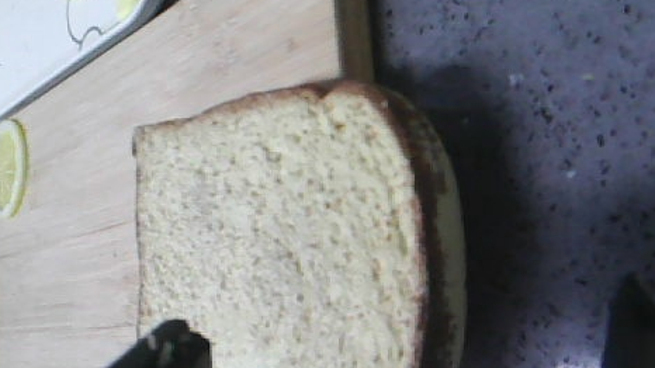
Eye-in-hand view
hand lateral shift for the brown-crusted bread slice at x=300, y=212: left by 0.03 metres
the brown-crusted bread slice at x=300, y=212 depth estimate: 0.20 metres
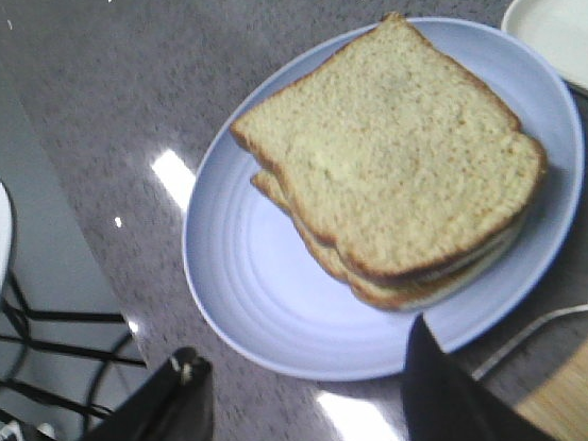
hand lateral shift for the brown-crusted bread slice at x=397, y=155: right by 0.05 metres
the brown-crusted bread slice at x=397, y=155 depth estimate: 0.25 metres
